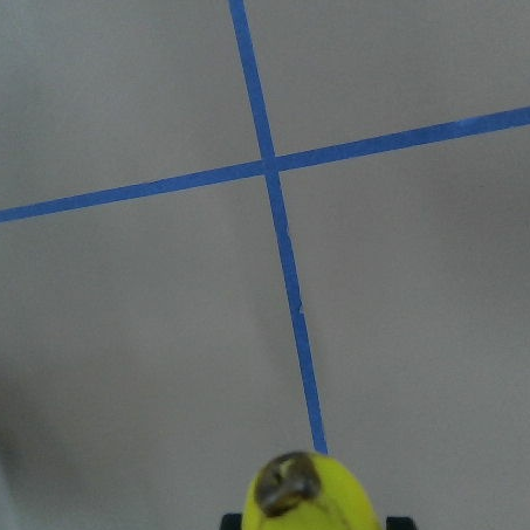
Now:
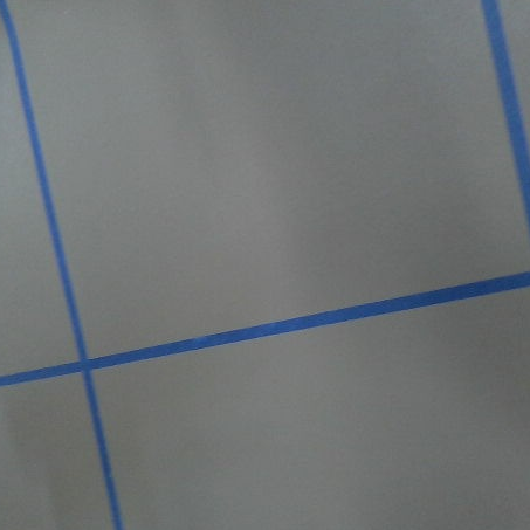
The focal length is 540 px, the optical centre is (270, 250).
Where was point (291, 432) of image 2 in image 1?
out of view
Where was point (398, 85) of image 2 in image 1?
out of view
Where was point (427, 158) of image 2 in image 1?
out of view
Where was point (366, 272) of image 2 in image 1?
out of view
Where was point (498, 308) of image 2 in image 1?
out of view
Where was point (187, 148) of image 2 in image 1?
out of view
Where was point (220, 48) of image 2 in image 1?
out of view
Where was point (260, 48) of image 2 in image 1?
out of view
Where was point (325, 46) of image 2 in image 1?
out of view
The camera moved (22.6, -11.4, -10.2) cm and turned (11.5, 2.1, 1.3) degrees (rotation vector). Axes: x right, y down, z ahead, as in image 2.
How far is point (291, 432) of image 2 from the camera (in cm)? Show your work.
Match in image 1: out of view, so can't triangulate
Depth by eye ≈ 39.7 cm
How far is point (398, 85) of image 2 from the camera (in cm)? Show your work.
Match in image 1: out of view, so can't triangulate
Depth by eye ≈ 36.6 cm
